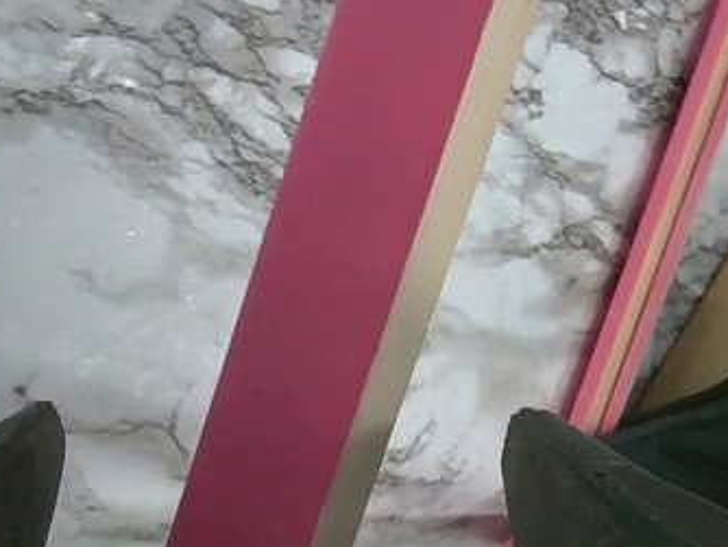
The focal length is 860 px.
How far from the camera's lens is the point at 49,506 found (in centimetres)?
13.8

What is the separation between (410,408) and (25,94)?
190 millimetres

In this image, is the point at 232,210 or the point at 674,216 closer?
the point at 232,210

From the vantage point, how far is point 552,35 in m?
0.344

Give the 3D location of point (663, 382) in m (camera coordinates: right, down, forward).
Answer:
(0.154, 0.056, 0.443)

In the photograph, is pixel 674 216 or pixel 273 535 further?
pixel 674 216

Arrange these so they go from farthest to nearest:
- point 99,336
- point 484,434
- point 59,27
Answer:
1. point 484,434
2. point 99,336
3. point 59,27

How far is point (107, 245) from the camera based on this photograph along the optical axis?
25.5cm

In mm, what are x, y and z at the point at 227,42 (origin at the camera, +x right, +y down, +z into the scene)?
(-42, -70, 264)

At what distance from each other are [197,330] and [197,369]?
0.014 metres

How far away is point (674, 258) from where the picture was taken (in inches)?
15.51

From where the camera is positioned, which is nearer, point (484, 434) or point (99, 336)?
point (99, 336)

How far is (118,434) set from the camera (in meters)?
0.271

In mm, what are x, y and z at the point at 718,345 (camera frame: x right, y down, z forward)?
(190, 39, 465)

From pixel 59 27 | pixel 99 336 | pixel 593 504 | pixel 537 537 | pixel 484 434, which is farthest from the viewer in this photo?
pixel 484 434

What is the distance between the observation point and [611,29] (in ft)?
1.191

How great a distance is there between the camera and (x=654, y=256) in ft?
1.283

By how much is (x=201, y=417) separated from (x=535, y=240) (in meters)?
0.162

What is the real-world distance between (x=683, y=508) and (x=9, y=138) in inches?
7.88

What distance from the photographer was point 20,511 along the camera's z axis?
12.4cm

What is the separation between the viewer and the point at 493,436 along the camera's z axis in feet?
1.245

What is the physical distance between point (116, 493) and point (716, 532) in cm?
22.5
